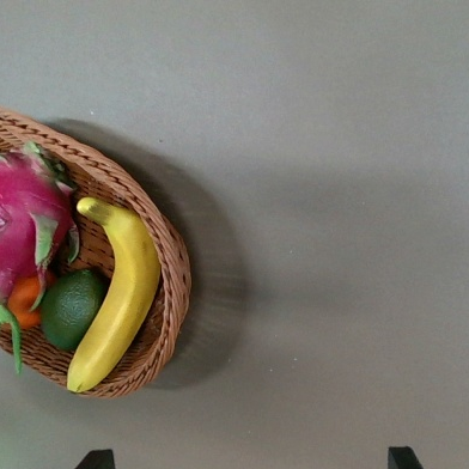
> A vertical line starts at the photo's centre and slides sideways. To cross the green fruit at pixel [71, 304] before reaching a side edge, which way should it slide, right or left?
left
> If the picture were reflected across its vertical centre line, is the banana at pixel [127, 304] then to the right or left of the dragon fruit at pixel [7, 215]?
left
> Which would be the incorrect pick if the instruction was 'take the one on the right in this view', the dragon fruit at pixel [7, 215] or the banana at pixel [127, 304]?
the dragon fruit
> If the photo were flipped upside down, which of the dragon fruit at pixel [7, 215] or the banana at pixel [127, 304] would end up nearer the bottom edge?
the dragon fruit
